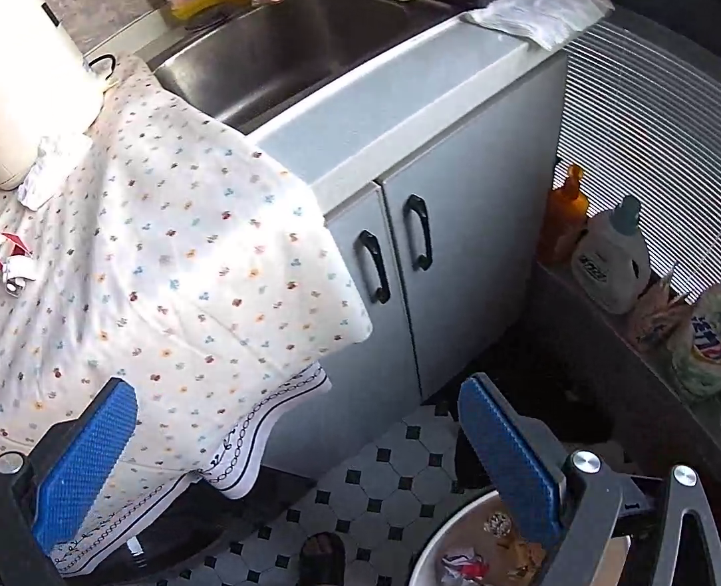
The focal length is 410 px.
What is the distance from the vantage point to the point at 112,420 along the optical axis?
8.8 cm

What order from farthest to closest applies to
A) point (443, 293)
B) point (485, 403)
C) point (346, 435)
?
point (346, 435)
point (443, 293)
point (485, 403)

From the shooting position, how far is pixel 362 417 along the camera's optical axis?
0.793 metres

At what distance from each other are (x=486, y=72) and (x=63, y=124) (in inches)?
19.26

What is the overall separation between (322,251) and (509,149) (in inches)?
11.37

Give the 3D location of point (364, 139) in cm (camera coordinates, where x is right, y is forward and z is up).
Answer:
(0.5, 29.3, 11.5)

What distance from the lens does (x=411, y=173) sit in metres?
0.365

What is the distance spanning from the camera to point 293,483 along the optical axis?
0.857 meters

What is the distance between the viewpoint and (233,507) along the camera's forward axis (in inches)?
28.70

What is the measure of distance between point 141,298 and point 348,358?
13.07 inches

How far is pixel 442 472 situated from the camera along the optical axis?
99.5cm

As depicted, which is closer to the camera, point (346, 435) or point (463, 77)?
point (463, 77)

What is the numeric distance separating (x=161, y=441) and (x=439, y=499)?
2.786 feet

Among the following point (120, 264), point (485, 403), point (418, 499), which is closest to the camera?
point (485, 403)

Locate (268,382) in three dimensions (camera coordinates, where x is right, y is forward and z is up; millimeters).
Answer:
(-85, 373, -86)

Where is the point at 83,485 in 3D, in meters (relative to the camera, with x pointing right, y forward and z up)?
(-0.061, 0.070, -0.046)

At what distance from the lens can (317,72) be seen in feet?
1.974

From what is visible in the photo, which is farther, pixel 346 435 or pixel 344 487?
pixel 344 487

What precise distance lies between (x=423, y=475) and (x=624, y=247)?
2.418ft

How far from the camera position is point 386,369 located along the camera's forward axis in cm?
66.8

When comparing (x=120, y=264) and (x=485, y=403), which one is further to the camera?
(x=120, y=264)

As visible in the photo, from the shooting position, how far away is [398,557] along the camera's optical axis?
90.1 cm

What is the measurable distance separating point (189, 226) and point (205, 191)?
0.032 meters
